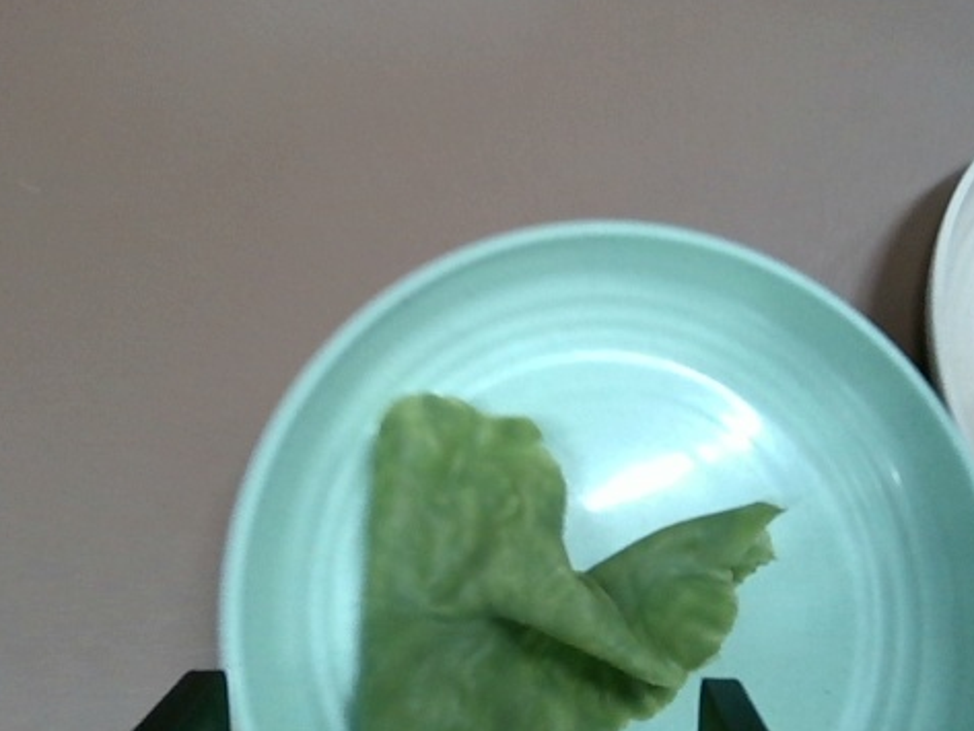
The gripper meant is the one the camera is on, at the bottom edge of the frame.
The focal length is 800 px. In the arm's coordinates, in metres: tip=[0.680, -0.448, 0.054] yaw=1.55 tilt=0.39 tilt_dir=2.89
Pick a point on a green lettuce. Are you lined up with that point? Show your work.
Green lettuce: pixel (511, 662)
Spot straight below the gripper: (461, 706)
Offset right in the picture ≈ 0.013 m
Offset up in the picture ≈ 0.010 m
Picture right, in the arm's axes = (cos(yaw), sin(yaw)) = (cos(1.55), sin(1.55)) = (0.021, 1.000)
Picture up, in the arm's axes = (-sin(yaw), cos(yaw)) = (-1.000, 0.021)
Move = offset right * picture right + offset up * picture up = 0.013 * (0.021, 1.000) + 0.010 * (-1.000, 0.021) = (-0.010, 0.013) m
Target = tip + move = (0.680, -0.448) + (-0.010, 0.013) = (0.670, -0.435) m
Length of the move = sqrt((-0.010)^2 + 0.013^2) = 0.016 m
Lined up (within 0.02 m)? 0.016 < 0.02, so yes
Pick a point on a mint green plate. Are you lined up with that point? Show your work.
Mint green plate: pixel (694, 379)
Spot straight below the gripper: (461, 706)
Offset right in the picture ≈ 0.067 m
Offset up in the picture ≈ 0.087 m
Picture right, in the arm's axes = (cos(yaw), sin(yaw)) = (cos(1.55), sin(1.55)) = (0.021, 1.000)
Picture up, in the arm's axes = (-sin(yaw), cos(yaw)) = (-1.000, 0.021)
Move = offset right * picture right + offset up * picture up = 0.067 * (0.021, 1.000) + 0.087 * (-1.000, 0.021) = (-0.086, 0.069) m
Target = tip + move = (0.680, -0.448) + (-0.086, 0.069) = (0.594, -0.379) m
Length of the move = sqrt((-0.086)^2 + 0.069^2) = 0.110 m
Lined up (within 0.02 m)? 0.110 >= 0.02, so no
